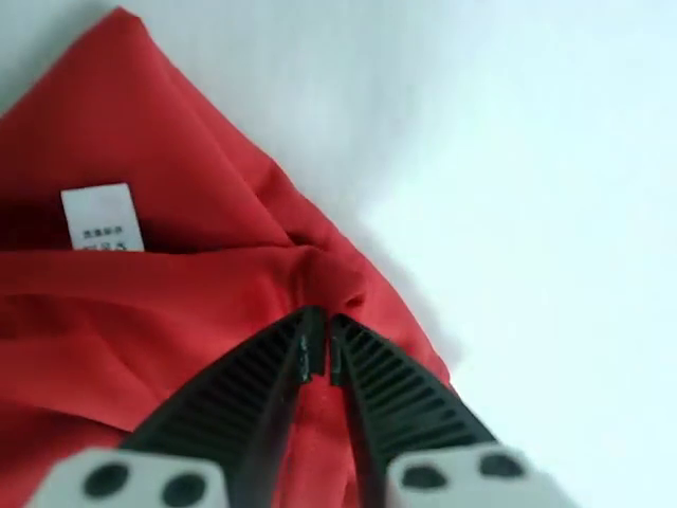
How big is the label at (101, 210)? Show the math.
True size ≈ 1.7 cm
Endpoints: (98, 186), (106, 248)
Size in the image = sqrt((106 - 98)^2 + (248 - 186)^2) = 63 px
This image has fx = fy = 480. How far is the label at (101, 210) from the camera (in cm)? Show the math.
Distance = focal length * true size / size in the image = 480 * 1.7 / 63 = 13.0 cm
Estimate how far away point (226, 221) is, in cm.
13.4
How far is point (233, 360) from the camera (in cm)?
10.5
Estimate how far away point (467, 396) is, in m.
0.171
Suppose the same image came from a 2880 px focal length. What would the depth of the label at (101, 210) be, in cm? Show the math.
Distance = focal length * true size / size in the image = 2880 * 1.7 / 63 = 77.7 cm
